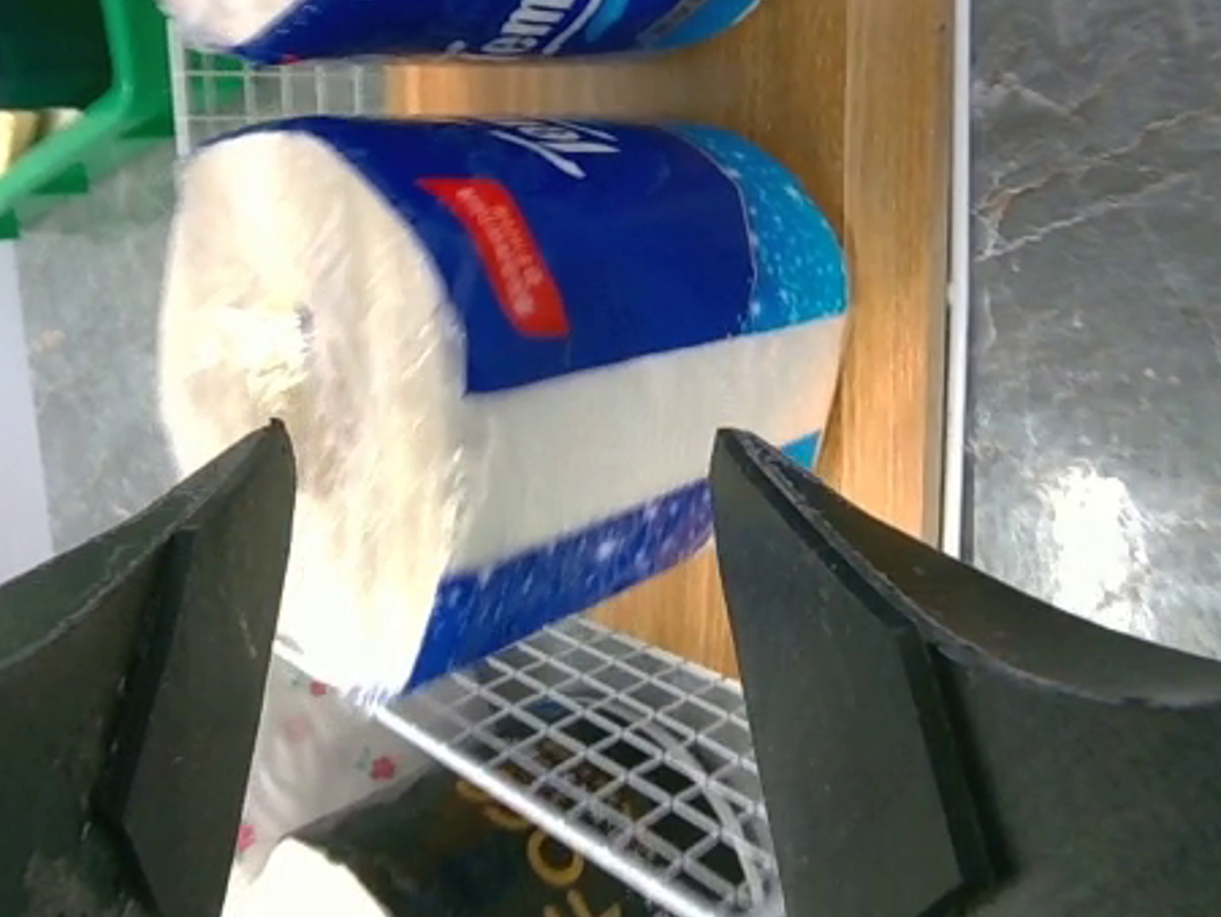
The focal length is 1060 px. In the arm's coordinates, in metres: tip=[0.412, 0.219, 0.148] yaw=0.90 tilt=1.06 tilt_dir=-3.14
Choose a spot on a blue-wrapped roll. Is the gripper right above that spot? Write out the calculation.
Blue-wrapped roll: at (576, 305)
Going straight down, the gripper lands at: (913, 360)
Gap right in the picture ≈ -0.016 m
Gap up in the picture ≈ 0.017 m
Picture right, in the arm's axes = (cos(yaw), sin(yaw)) = (cos(0.90), sin(0.90)) = (0.622, 0.783)
Picture up, in the arm's axes = (-sin(yaw), cos(yaw)) = (-0.783, 0.622)
Move = gap right · picture right + gap up · picture up = -0.016 · (0.622, 0.783) + 0.017 · (-0.783, 0.622) = (-0.023, -0.002) m
Goal = tip + move = (0.412, 0.219) + (-0.023, -0.002) = (0.389, 0.217) m
Distance to move = √((-0.023)² + (-0.002)²) = 0.023 m
Lined up (within 0.02 m)? 0.023 ≥ 0.02, so no
